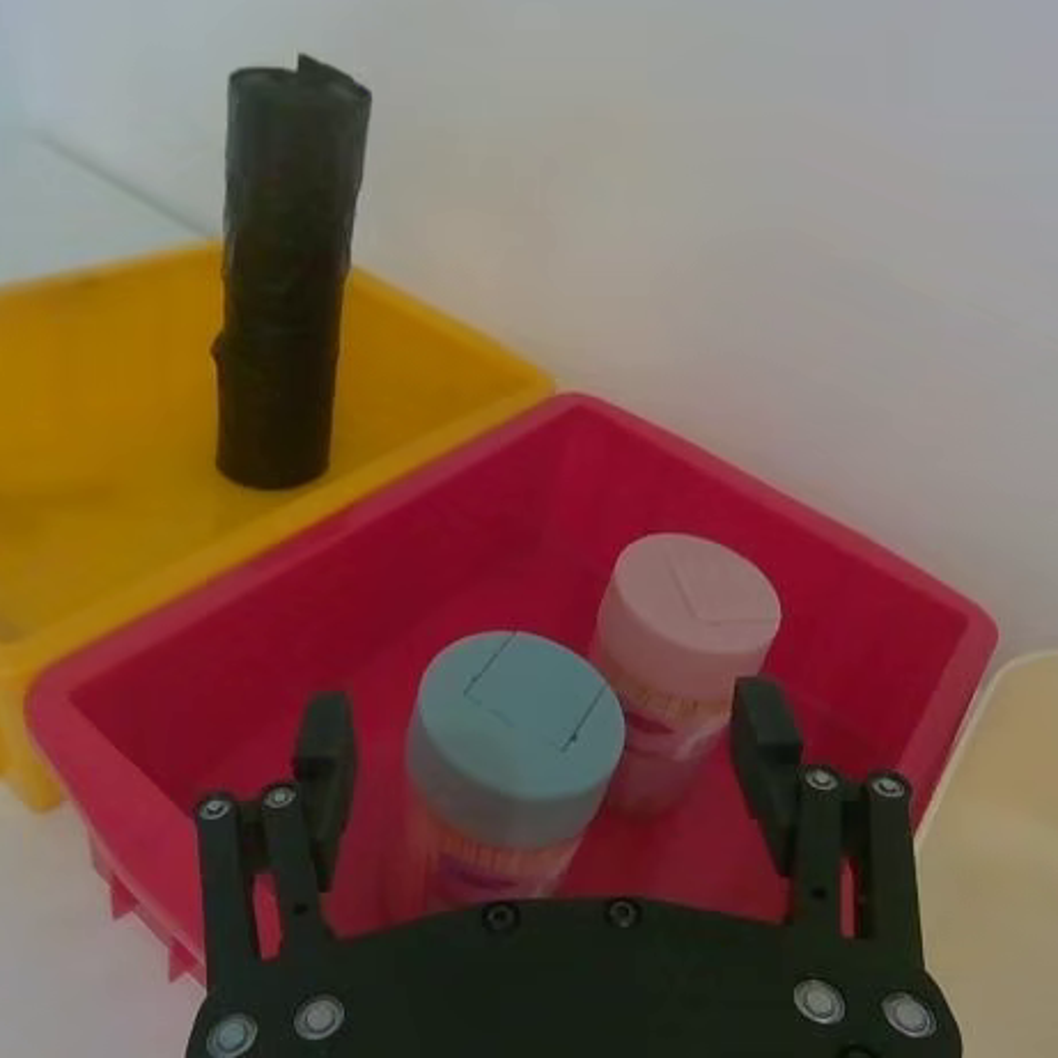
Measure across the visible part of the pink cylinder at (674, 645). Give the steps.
True size ≈ 8.5 cm
Edge pixels: (608, 791), (720, 545)
Size in the image = √((720 − 608)² + (791 − 545)²) = 270 px
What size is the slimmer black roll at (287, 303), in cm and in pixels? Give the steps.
True size ≈ 16.5 cm
Edge pixels: (276, 486), (302, 58)
Size in the image = √((302 − 276)² + (486 − 58)²) = 429 px
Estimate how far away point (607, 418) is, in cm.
35.8
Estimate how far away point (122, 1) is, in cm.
54.2
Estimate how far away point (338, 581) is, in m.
0.283
